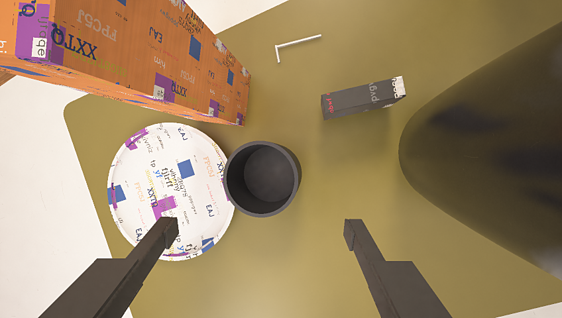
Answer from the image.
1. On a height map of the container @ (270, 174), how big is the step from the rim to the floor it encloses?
5 cm
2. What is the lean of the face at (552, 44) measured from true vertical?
1°
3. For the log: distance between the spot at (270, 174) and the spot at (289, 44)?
13 cm
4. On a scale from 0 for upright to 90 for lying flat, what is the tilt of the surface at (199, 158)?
90°
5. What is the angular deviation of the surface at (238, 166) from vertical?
1°
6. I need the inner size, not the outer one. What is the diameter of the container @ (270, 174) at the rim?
6 cm
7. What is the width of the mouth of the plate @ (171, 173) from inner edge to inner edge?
13 cm
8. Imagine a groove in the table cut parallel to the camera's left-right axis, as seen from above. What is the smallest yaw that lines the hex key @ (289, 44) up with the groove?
11°
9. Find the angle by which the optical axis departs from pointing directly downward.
9°
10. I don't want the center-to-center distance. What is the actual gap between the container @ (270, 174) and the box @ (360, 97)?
4 cm
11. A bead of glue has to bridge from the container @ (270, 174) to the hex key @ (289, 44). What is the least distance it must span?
8 cm
